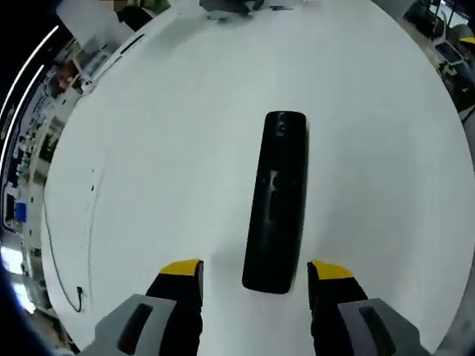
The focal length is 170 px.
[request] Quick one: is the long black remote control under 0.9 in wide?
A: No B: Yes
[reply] A
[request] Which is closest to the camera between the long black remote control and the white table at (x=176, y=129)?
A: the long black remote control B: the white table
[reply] A
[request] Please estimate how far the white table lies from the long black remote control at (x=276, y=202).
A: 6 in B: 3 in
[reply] A
